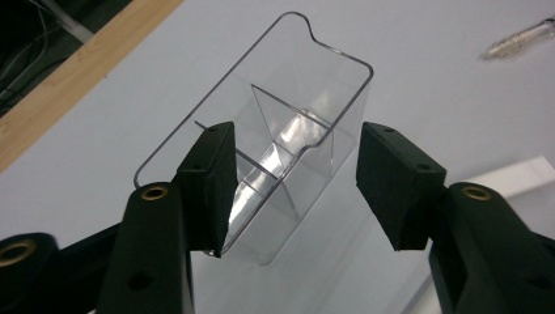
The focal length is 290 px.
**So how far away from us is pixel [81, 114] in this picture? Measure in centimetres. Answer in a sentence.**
The camera is separated from pixel [81, 114] by 29.6 centimetres.

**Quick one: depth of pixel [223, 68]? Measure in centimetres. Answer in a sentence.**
From the lens, pixel [223, 68] is about 28.9 centimetres away.

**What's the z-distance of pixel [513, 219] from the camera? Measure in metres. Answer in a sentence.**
Relative to the camera, pixel [513, 219] sits at a depth of 0.065 metres.

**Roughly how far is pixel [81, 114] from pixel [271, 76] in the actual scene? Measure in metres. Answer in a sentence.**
Going straight from pixel [81, 114] to pixel [271, 76] covers 0.230 metres.

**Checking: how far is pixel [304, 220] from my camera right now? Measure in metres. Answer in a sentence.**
Seen from the camera, pixel [304, 220] lies at a depth of 0.217 metres.

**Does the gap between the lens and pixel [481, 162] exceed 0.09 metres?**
Yes

